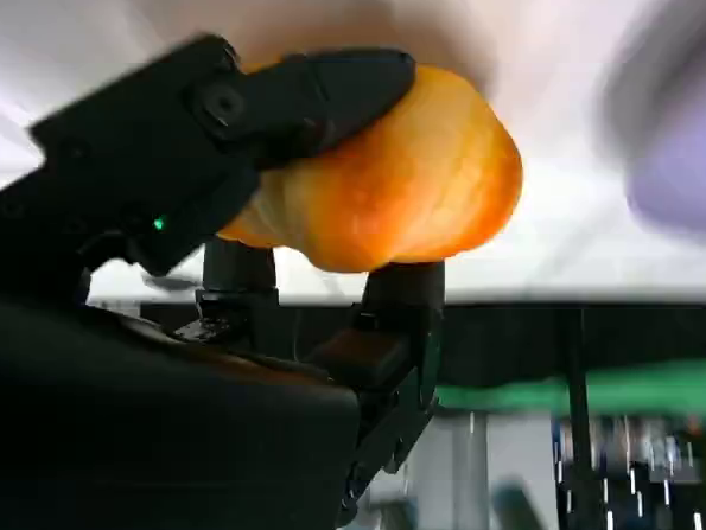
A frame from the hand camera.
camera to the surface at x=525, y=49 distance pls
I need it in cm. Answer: roughly 12.8 cm
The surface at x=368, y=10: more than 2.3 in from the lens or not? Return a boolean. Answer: true
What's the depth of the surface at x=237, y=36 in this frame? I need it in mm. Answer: roughly 127 mm
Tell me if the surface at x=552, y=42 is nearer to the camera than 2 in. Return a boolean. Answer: false
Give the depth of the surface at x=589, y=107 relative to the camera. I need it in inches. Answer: roughly 6.0 in
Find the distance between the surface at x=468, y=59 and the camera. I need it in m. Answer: roughly 0.133 m
